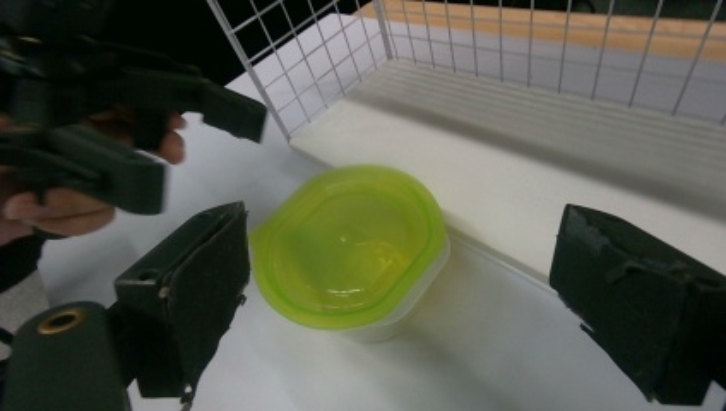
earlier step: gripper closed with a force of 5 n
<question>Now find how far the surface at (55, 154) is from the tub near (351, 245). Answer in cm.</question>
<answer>13.4</answer>
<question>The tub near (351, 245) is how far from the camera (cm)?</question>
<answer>20.6</answer>
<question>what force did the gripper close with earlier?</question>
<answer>5 n</answer>
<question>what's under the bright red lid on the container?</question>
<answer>the lid isn't red, it's lime green, and there's a pale tub under it.</answer>
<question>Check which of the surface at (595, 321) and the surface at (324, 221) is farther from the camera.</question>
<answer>surface at (324, 221)</answer>
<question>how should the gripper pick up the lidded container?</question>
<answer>grip it gently by its sides so the lid doesn't pop off.</answer>
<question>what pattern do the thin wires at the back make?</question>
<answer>a grid</answer>
